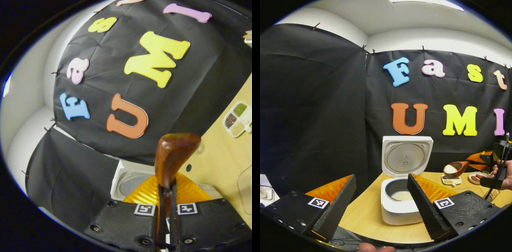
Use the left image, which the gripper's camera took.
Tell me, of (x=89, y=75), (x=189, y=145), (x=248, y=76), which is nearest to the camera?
(x=189, y=145)

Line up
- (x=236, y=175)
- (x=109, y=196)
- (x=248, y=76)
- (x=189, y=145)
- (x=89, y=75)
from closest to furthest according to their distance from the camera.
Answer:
1. (x=189, y=145)
2. (x=236, y=175)
3. (x=248, y=76)
4. (x=89, y=75)
5. (x=109, y=196)

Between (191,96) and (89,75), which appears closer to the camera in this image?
(191,96)

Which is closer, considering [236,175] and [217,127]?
[236,175]

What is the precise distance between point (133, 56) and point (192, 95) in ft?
1.496

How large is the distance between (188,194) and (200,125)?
64.3 centimetres

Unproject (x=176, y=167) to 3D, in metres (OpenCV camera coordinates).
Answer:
(0.040, 0.040, 0.081)

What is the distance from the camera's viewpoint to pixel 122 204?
0.221 feet

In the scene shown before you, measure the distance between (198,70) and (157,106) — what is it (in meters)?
0.343

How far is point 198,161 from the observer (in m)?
0.530

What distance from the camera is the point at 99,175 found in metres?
0.830

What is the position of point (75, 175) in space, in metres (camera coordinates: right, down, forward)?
(-0.527, 0.492, 0.899)

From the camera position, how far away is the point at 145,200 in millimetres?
76

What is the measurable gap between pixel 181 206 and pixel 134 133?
756 millimetres

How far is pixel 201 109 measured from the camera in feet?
1.720

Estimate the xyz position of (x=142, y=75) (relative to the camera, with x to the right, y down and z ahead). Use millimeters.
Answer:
(72, -340, 605)

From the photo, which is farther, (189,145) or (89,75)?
(89,75)

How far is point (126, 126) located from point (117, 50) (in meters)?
0.606

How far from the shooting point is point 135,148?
859 mm

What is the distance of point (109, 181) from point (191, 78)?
98.9cm

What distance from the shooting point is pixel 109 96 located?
76.0 cm

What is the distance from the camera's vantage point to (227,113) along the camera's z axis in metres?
0.394

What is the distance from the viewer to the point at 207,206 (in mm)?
42
